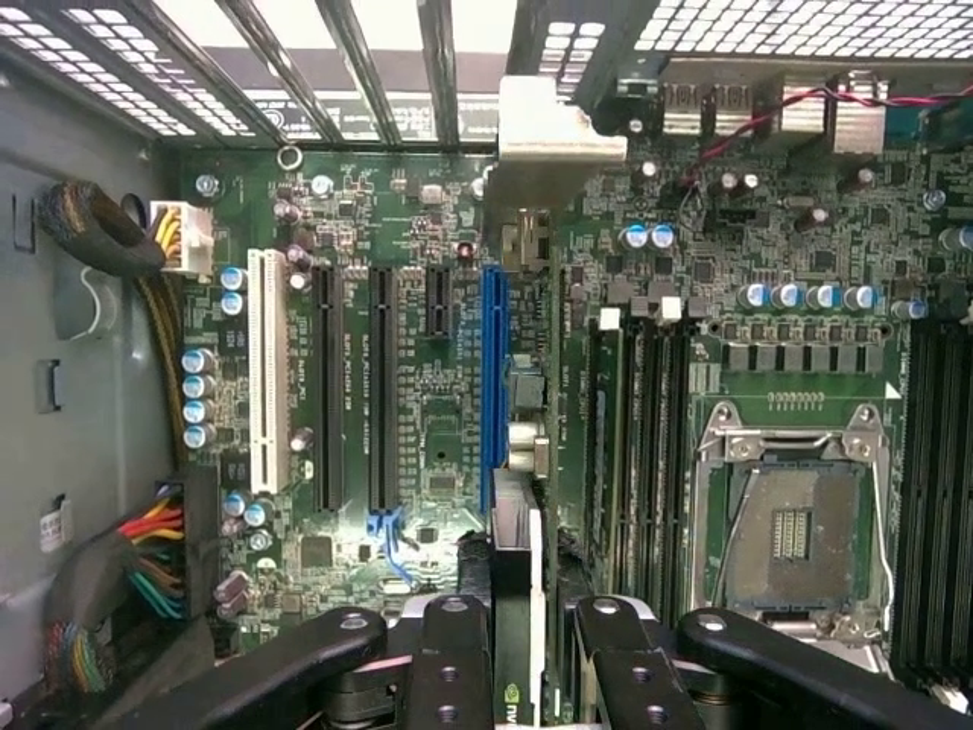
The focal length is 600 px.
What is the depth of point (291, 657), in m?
0.087
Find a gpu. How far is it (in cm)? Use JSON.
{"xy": [519, 586], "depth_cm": 12.8}
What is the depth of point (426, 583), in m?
0.228
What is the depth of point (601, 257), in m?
0.222
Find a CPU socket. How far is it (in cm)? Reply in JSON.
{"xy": [791, 531], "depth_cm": 23.1}
